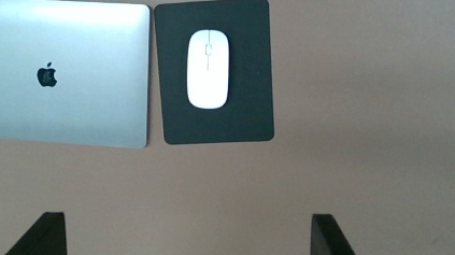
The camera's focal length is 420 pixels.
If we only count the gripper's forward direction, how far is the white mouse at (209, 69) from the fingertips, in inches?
about 16.7 in
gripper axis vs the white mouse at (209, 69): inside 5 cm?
yes
